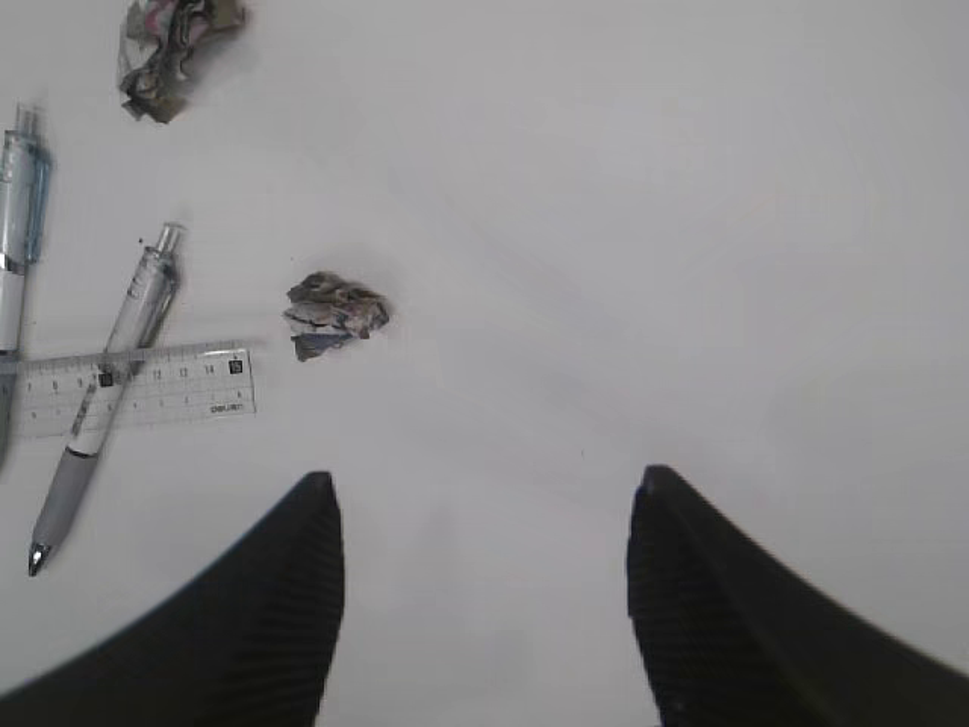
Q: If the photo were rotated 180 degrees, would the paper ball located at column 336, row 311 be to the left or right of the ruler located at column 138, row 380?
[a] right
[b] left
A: b
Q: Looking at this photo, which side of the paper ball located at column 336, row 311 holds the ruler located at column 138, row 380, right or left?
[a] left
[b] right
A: a
